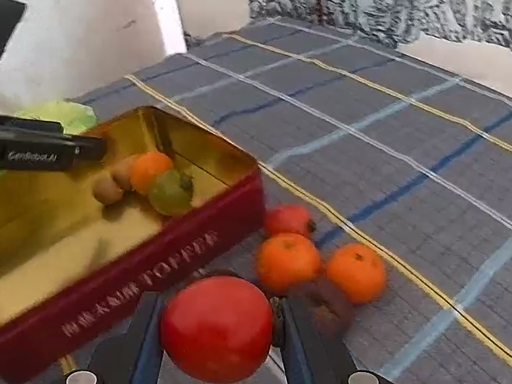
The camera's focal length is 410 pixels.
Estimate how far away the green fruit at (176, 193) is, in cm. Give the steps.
Real size ≈ 3.5 cm
Opposite edges: (150, 190), (192, 195)
Size in the image = √((192 − 150)² + (195 − 190)²) = 42 px
Depth = focal length × real size ÷ size in the image = 410 × 3.5 ÷ 42 = 34.2 cm
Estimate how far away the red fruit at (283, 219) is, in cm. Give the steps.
Real size ≈ 3.4 cm
Opposite edges: (264, 219), (313, 221)
Size in the image = √((313 − 264)² + (221 − 219)²) = 49 px
Depth = focal length × real size ÷ size in the image = 410 × 3.4 ÷ 49 = 28.4 cm
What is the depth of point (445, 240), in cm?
26.8
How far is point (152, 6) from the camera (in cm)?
113.0
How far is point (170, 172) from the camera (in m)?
0.326
